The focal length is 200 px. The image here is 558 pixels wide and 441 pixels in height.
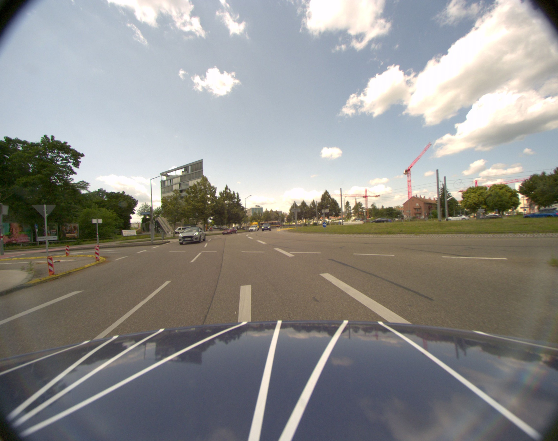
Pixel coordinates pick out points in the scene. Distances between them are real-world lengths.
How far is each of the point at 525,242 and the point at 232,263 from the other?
1357 centimetres

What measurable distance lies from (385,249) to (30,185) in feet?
133

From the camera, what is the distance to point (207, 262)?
353 inches

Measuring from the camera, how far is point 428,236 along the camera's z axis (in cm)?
1251

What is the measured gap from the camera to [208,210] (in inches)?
1633

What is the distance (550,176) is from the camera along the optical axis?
144ft

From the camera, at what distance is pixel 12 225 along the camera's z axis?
79.3ft

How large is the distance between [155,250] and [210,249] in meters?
4.91

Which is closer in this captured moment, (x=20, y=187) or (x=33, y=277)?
(x=33, y=277)

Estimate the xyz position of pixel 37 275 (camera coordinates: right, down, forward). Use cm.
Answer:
(-1013, 222, 817)

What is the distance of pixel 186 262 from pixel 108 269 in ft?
10.4

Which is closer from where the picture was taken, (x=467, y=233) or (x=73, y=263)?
(x=73, y=263)

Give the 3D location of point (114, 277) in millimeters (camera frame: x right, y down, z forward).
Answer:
(-6070, 1999, 7166)

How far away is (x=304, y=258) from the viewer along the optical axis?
27.8ft

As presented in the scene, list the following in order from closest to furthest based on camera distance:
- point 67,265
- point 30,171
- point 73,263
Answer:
point 67,265
point 73,263
point 30,171

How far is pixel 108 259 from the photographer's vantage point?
1206 centimetres

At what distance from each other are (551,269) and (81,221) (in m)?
54.5

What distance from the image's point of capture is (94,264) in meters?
10.2

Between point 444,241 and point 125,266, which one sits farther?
point 444,241

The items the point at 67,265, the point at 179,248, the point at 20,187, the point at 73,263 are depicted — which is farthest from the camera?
the point at 20,187

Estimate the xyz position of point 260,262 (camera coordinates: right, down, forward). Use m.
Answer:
(-0.80, 1.65, 8.07)

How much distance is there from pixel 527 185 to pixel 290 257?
80576 millimetres

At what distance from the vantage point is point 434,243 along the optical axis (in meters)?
10.4
